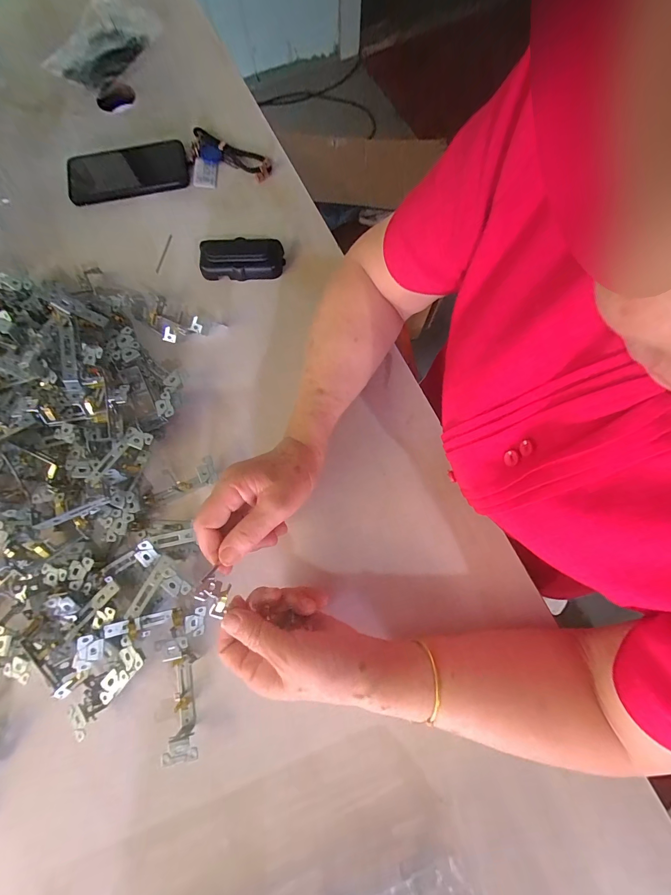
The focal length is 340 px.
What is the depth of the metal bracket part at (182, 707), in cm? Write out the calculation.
Endpoints: (183, 651), (183, 763)
Physical size ≈ 10.9 cm
Apparent size = 763 − 651 = 112 px
Depth = focal length × physical size ÷ apparent size = 340 × 10.9 ÷ 112 = 33.1 cm
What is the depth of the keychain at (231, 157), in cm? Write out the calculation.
Endpoints: (191, 145), (273, 166)
Physical size ≈ 11.9 cm
Apparent size = √((273 − 191)² + (166 − 145)²) = 85 px
Depth = focal length × physical size ÷ apparent size = 340 × 11.9 ÷ 85 = 47.6 cm
